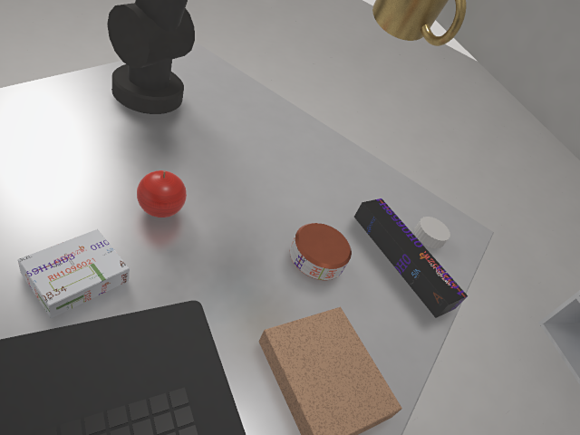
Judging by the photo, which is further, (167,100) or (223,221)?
(167,100)

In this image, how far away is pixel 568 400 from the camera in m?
1.604

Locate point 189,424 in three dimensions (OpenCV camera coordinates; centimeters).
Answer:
(-9.6, 19.8, 40.6)

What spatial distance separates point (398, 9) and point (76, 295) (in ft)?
1.523

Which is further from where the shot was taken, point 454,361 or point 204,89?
point 454,361

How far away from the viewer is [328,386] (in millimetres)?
458

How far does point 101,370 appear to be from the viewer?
417 millimetres

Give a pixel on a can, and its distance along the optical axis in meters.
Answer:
[320, 251], 0.588 meters

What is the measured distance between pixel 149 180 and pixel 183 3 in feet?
0.983

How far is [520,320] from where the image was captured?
72.24 inches

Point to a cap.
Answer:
[431,232]

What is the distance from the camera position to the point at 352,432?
430 millimetres

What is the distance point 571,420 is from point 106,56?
2.730m

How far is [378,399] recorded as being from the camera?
0.464 metres

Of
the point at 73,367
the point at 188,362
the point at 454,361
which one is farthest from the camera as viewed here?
the point at 454,361

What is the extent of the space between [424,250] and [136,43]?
21.89 inches

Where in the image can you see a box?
(327, 375)

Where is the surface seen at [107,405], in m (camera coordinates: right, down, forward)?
(-0.171, 0.176, 0.397)

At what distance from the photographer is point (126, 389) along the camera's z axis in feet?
1.352

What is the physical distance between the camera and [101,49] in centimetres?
238.9
